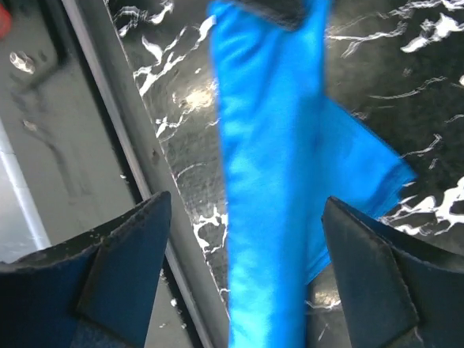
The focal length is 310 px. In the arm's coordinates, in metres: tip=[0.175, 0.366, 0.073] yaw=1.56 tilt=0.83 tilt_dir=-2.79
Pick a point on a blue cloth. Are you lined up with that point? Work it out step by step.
Blue cloth: pixel (295, 151)
Spot straight below the gripper: (264, 189)
Offset right in the image ≈ 0.018 m
Offset up in the image ≈ 0.022 m
Image right, in the arm's axes = (cos(yaw), sin(yaw)) = (cos(1.56), sin(1.56)) = (0.011, 1.000)
Image up, in the arm's axes = (-sin(yaw), cos(yaw)) = (-1.000, 0.011)
Move = offset right × image right + offset up × image up = 0.018 × (0.011, 1.000) + 0.022 × (-1.000, 0.011) = (-0.022, 0.018) m
Target = tip + move = (0.175, 0.366) + (-0.022, 0.018) = (0.153, 0.384) m
Length of the move = √((-0.022)² + 0.018²) = 0.028 m
Lined up (within 0.02 m)? 0.028 ≥ 0.02, so no
